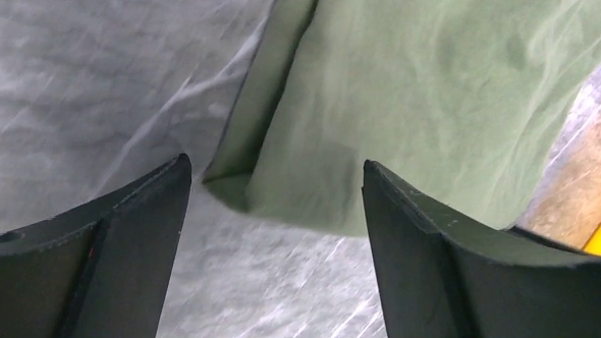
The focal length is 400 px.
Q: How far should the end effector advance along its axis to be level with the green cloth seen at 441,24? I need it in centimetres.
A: The gripper's remaining advance to be level with the green cloth seen at 441,24 is 5.7 cm.
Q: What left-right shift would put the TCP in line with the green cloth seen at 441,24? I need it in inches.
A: The lateral offset of the green cloth seen at 441,24 from the gripper fingertips is 2.7 in to the right.
